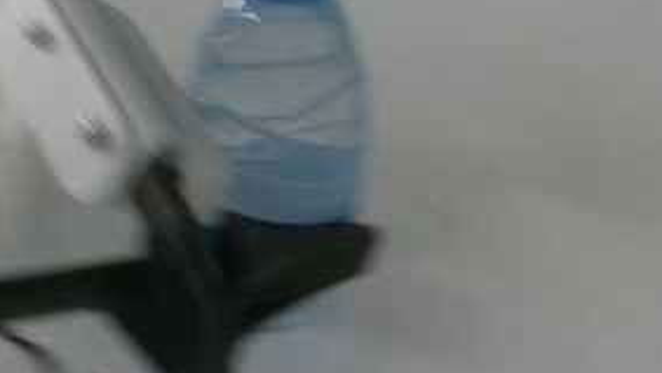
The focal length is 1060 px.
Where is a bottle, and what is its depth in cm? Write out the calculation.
Location: (280, 83)
Endpoints: (196, 65), (360, 65)
Apparent span = 360 - 196 = 164 px
True span ≈ 5.3 cm
Depth = focal length · true span / apparent span = 1060 · 5.3 / 164 = 34.3 cm
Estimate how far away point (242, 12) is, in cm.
31.8
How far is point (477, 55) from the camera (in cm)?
52.7
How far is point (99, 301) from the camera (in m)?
0.328
